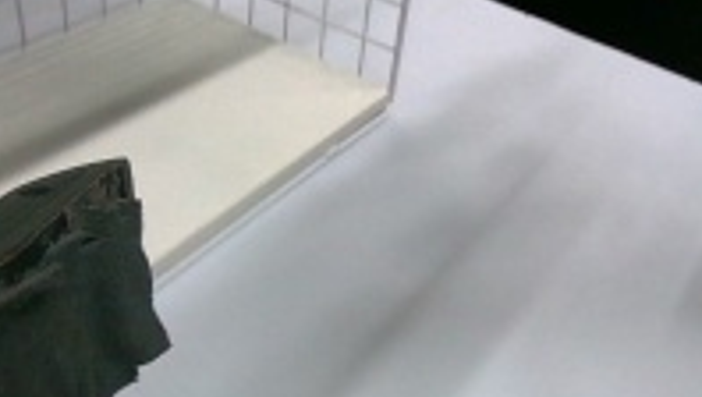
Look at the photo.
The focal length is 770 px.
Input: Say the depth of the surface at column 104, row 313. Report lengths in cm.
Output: It's roughly 8.4 centimeters from the lens.
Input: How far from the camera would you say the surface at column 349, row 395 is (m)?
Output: 0.279 meters.
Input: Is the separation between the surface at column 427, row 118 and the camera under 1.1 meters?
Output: Yes.
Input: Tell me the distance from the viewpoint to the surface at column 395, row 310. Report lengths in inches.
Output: Depth: 12.3 inches.
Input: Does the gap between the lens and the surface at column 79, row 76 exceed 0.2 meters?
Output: Yes.
